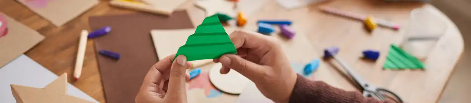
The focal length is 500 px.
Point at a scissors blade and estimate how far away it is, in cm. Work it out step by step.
Position in the image: (351, 73)
Endpoints: (328, 51), (367, 88)
Span in pixels = √((367 − 328)² + (88 − 51)²) = 54 px
Real span ≈ 9.2 cm
Distance = focal length × real span ÷ span in pixels = 500 × 9.2 ÷ 54 = 85.2 cm
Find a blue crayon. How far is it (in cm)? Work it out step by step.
Position in the image: (276, 22)
Endpoints: (257, 22), (292, 22)
Span in pixels = 292 − 257 = 35 px
Real span ≈ 6.9 cm
Distance = focal length × real span ÷ span in pixels = 500 × 6.9 ÷ 35 = 98.6 cm
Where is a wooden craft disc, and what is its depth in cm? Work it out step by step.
Position in the image: (227, 80)
Endpoints: (209, 73), (245, 86)
Span in pixels = √((245 − 209)² + (86 − 73)²) = 38 px
Real span ≈ 6.4 cm
Distance = focal length × real span ÷ span in pixels = 500 × 6.4 ÷ 38 = 84.2 cm
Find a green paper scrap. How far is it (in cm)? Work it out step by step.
Position in the image: (207, 41)
Endpoints: (175, 56), (227, 33)
Span in pixels = √((227 − 175)² + (56 − 33)²) = 57 px
Real span ≈ 7.7 cm
Distance = focal length × real span ÷ span in pixels = 500 × 7.7 ÷ 57 = 67.5 cm
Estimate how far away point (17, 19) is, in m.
0.888
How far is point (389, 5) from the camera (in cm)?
108.2
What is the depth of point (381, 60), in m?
0.921
